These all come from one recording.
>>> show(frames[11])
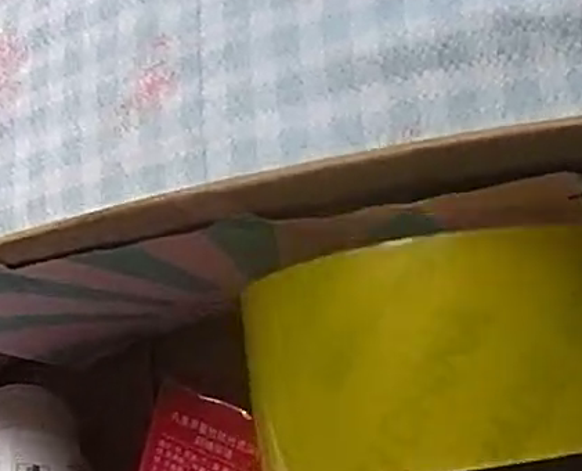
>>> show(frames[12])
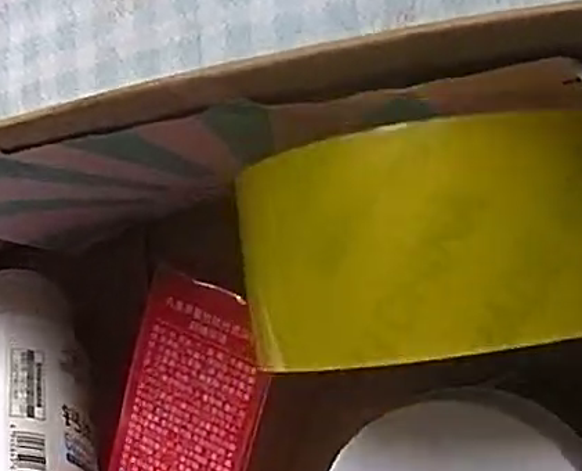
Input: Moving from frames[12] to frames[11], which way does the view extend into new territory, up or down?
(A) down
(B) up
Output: B
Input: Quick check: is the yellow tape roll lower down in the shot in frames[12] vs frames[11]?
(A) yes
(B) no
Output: B
